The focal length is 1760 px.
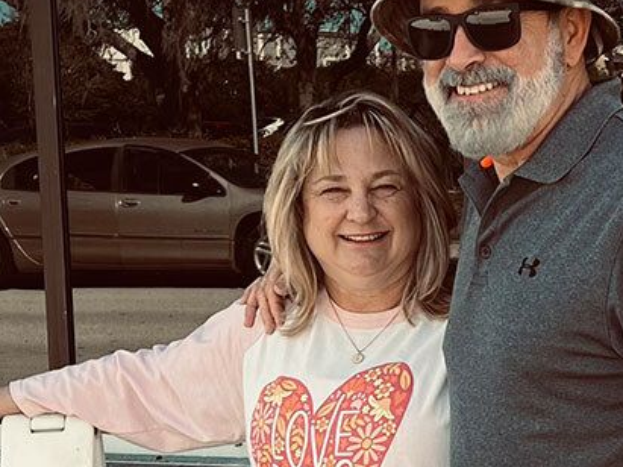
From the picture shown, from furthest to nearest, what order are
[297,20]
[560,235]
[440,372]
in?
[297,20]
[440,372]
[560,235]

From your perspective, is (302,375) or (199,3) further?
(199,3)

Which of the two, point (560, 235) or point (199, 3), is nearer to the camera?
point (560, 235)

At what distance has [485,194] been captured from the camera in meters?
2.06

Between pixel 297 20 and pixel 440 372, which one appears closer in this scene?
pixel 440 372

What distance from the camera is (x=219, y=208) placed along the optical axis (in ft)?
17.5

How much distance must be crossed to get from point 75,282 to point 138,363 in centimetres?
253

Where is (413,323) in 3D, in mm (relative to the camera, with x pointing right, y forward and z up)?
(130, 2262, -116)

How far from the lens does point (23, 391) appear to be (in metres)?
2.44

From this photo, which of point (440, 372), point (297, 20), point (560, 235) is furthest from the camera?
point (297, 20)

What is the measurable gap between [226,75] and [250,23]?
0.17 meters

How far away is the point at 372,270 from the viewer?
226 centimetres

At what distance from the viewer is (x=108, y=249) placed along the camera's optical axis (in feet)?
17.2

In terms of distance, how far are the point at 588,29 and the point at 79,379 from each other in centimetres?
87

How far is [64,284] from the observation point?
4707mm

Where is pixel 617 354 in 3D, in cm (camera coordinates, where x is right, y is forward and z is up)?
(32, 183, -13)

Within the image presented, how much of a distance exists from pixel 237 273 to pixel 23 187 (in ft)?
2.24

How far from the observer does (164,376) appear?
2458mm

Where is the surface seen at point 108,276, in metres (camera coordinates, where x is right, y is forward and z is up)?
(-0.60, 5.26, -0.13)

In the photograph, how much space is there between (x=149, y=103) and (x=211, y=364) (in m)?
3.03

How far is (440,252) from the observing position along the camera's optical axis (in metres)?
2.28

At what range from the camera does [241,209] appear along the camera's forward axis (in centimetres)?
530

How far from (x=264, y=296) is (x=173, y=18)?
3.19 meters
